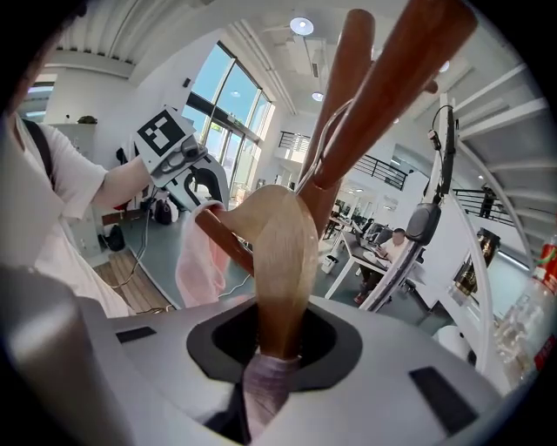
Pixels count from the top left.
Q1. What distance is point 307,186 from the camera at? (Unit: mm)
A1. About 94 mm

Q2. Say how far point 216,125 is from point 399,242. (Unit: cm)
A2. About 504.8 cm

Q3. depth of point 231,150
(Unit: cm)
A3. About 388.4 cm

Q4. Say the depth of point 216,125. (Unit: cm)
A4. About 300.6 cm

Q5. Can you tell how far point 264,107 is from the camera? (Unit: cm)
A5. About 395.5 cm

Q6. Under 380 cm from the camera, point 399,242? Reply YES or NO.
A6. YES

